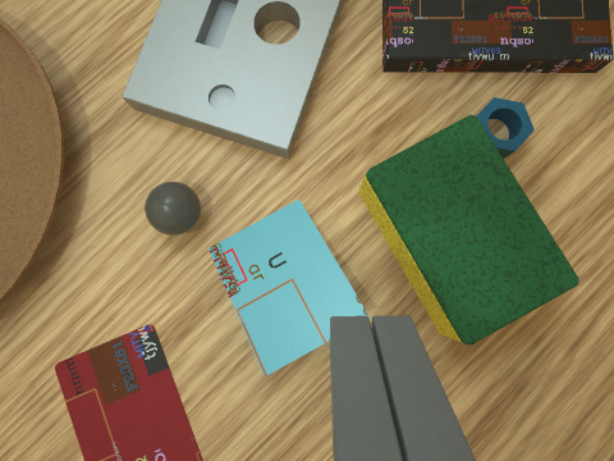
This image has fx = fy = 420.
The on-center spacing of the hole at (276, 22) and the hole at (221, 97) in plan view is 4.9 cm.
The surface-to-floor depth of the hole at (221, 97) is 0.4 cm.
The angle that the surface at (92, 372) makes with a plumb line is 90°.
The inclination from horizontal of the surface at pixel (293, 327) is 19°.
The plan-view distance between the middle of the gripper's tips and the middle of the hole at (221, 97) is 12.2 cm.
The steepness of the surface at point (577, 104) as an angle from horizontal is 0°.
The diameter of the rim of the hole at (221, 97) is 1.4 cm.
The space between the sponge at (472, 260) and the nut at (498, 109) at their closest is 0.9 cm.
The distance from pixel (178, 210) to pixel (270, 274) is 5.4 cm.
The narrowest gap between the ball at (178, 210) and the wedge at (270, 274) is 1.4 cm.
